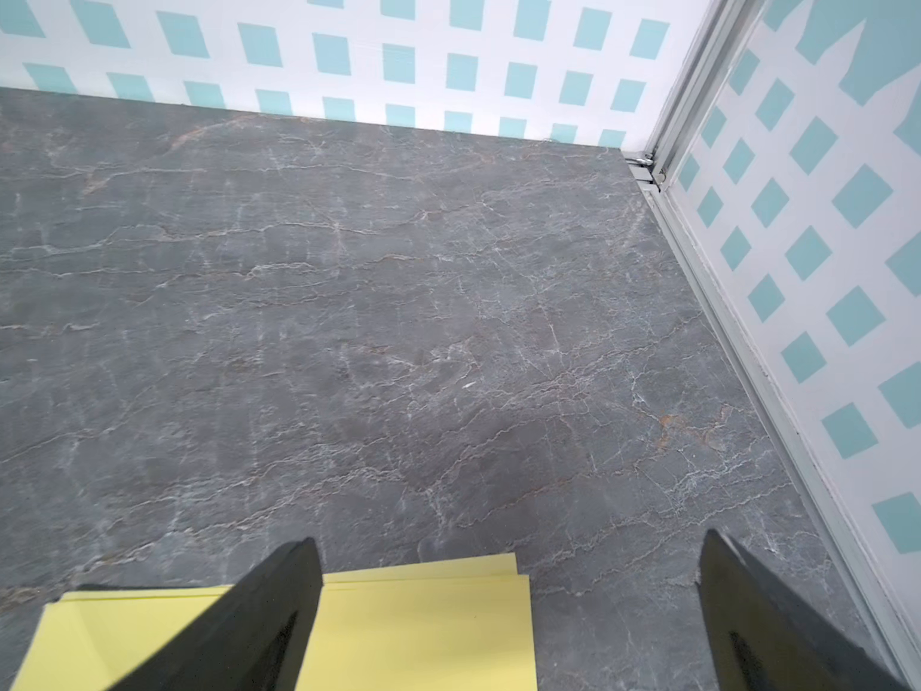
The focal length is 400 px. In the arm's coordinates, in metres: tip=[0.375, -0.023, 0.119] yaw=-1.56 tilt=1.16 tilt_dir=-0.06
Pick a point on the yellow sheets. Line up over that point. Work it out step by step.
Yellow sheets: pixel (420, 639)
Going straight down, the gripper lands at: (462, 634)
Gap right in the picture ~ -0.019 m
Gap up in the picture ~ -0.003 m
Picture right, in the arm's axes = (cos(yaw), sin(yaw)) = (cos(-1.56), sin(-1.56)) = (0.011, -1.000)
Picture up, in the arm's axes = (-sin(yaw), cos(yaw)) = (1.000, 0.011)
Move = gap right * picture right + gap up * picture up = -0.019 * (0.011, -1.000) + (-0.003) * (1.000, 0.011) = (-0.003, 0.019) m
Target = tip + move = (0.375, -0.023) + (-0.003, 0.019) = (0.372, -0.004) m
Length of the move = sqrt((-0.003)**2 + 0.019**2) = 0.019 m
Lined up already (within 0.02 m)? 0.019 < 0.02, so yes
